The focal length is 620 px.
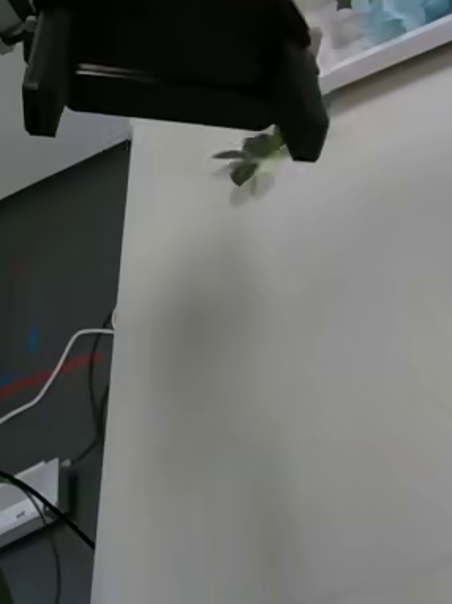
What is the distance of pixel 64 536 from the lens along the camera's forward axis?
1.43 m

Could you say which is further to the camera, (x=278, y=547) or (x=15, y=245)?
(x=15, y=245)

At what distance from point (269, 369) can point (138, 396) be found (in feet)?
0.36

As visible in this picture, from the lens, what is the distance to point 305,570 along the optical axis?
13.27 inches

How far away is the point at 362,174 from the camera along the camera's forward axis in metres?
0.55

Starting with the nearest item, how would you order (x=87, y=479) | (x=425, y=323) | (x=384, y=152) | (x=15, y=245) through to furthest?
(x=425, y=323) → (x=384, y=152) → (x=87, y=479) → (x=15, y=245)

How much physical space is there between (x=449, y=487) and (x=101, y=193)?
222.4 centimetres

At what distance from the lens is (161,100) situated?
0.910ft

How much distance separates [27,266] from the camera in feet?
7.52

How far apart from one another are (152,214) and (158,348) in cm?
20.1

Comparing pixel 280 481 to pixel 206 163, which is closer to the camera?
pixel 280 481

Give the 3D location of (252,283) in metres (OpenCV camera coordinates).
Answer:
(0.022, -0.015, 0.516)

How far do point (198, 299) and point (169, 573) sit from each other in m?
0.23

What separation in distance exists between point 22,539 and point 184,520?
1.23m

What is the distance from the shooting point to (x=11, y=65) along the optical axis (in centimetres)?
234.3

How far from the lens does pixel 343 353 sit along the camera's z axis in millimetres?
422

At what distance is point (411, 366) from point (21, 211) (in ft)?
8.16

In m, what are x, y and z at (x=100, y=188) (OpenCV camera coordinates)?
(-0.486, -0.442, 2.445)

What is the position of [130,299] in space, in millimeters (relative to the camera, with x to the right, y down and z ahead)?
(-87, -3, 579)

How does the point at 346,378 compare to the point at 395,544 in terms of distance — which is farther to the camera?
the point at 346,378

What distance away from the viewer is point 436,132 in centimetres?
53.8

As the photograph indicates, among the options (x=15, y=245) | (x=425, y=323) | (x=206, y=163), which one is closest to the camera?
(x=425, y=323)

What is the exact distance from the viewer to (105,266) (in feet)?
6.75
